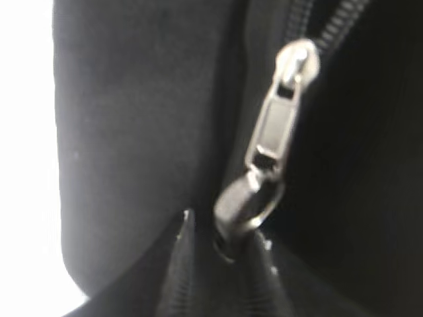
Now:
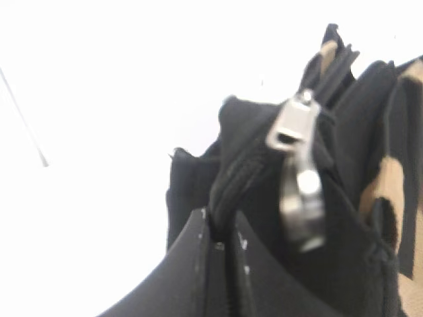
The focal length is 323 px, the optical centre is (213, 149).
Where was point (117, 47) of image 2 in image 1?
out of view
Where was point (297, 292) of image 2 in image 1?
on the gripper
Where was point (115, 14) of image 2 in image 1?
out of view
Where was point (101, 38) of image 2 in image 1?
out of view
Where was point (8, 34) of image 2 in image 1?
out of view
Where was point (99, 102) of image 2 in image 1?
out of view
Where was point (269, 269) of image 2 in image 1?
on the gripper
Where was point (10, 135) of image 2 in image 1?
out of view
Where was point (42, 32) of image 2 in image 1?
out of view
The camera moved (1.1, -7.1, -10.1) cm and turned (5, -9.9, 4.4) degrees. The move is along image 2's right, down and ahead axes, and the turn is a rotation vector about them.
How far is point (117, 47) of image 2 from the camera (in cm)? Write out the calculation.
In image 1: out of view, so can't triangulate
Depth ≈ 40.6 cm
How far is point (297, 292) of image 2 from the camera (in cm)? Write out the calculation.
In image 1: it moves with the camera, so can't triangulate
Depth ≈ 6.9 cm
